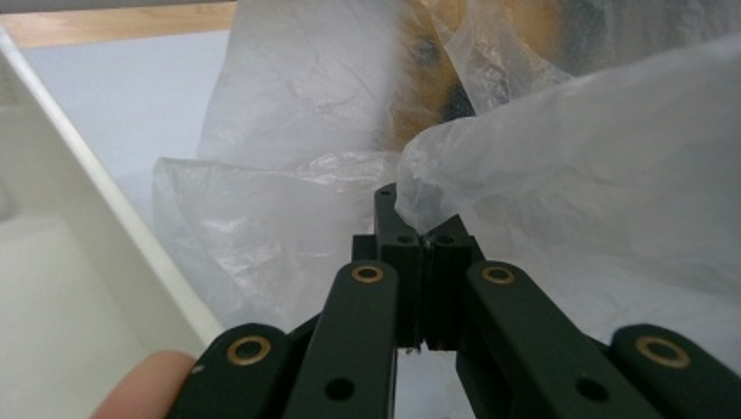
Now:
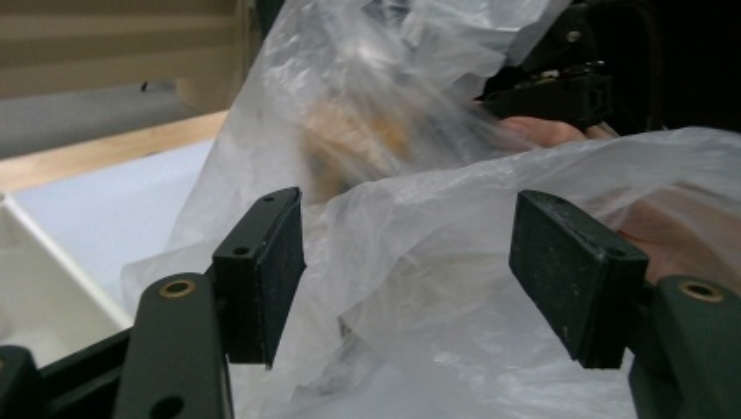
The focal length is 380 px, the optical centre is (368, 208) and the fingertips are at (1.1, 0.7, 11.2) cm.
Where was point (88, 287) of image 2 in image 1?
[99, 178]
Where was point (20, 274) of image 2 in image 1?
[21, 144]
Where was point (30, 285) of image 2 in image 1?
[34, 159]
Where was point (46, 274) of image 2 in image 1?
[47, 149]
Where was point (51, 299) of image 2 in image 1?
[57, 181]
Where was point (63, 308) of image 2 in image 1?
[69, 195]
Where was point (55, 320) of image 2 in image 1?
[63, 204]
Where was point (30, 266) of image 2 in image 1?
[32, 135]
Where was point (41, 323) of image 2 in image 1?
[48, 206]
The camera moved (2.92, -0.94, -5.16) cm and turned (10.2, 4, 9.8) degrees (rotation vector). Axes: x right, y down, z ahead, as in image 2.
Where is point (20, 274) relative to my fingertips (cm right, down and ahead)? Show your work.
Match in image 1: (21, 144)
Lens distortion: small
With the camera's turn undone = (21, 144) rotated by (-10.2, -4, -9.8) degrees = (-31, 276)
Parallax in x = -31 - 20 = -51 px
Pixels from centre = -31 - 368 = -399 px
Depth = (focal length * move right - pixels from centre * move ahead) / parallax = (380 * 2.92 - (-399) * (-5.16)) / (-51) = (1109.6 - 2058.84) / (-51) = -949.24 / (-51) = 18.6 cm
Right of the camera: about -17.3 cm
Down from the camera: about 3.3 cm
Offset = (right, down, depth) - fingertips = (-17.3, 3.3, 18.6) - (1.1, 0.7, 11.2) = (-18.4, 2.6, 7.4) cm
Between the fingers? no
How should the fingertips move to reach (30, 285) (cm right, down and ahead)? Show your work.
Match in image 1: (34, 159)
Lens distortion: small
With the camera's turn undone = (34, 159) rotated by (-10.2, -4, -9.8) degrees = (-16, 290)
Parallax in x = -16 - 30 = -46 px
Pixels from centre = -16 - 368 = -384 px
Depth = (focal length * move right - pixels from centre * move ahead) / parallax = (380 * 2.92 - (-384) * (-5.16)) / (-46) = (1109.6 - 1981.44) / (-46) = -871.84 / (-46) = 19.0 cm
Right of the camera: about -17.1 cm
Down from the camera: about 3.9 cm
Offset = (right, down, depth) - fingertips = (-17.1, 3.9, 19.0) - (1.1, 0.7, 11.2) = (-18.2, 3.2, 7.8) cm
Between the fingers? no
